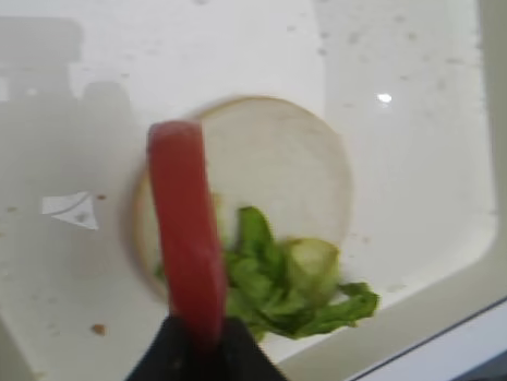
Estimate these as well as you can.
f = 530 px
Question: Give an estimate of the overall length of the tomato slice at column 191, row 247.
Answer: Around 0.051 metres, longest side.

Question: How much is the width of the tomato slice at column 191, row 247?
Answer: Roughly 0.011 metres.

